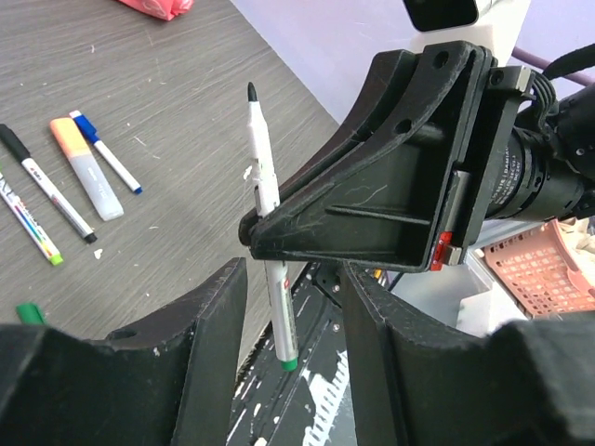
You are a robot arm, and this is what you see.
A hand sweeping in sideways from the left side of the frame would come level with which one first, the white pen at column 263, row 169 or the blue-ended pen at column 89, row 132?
the blue-ended pen
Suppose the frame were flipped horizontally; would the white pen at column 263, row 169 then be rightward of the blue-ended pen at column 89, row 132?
no
